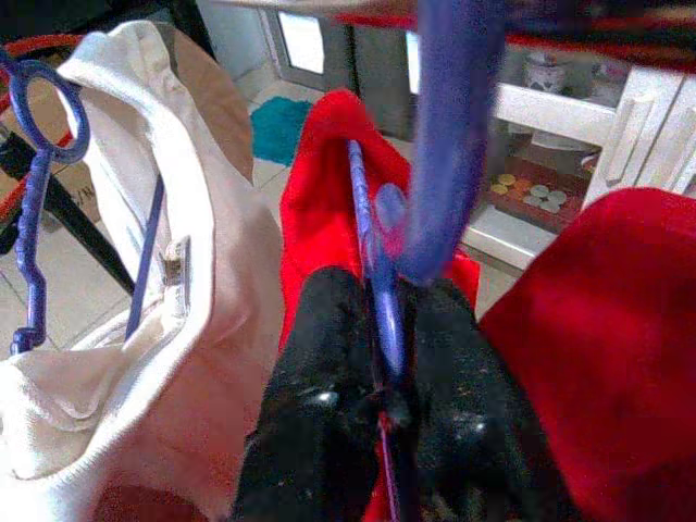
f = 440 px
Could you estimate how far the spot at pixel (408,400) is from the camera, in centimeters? 6.7 cm from the camera.
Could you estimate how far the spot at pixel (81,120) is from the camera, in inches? Close to 8.2 in.
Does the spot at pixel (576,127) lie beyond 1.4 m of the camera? No.
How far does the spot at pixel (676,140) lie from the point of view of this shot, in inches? It's 23.4 in away.
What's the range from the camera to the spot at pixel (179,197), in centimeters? It's 22.9 cm away.
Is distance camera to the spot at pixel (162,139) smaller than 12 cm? No.
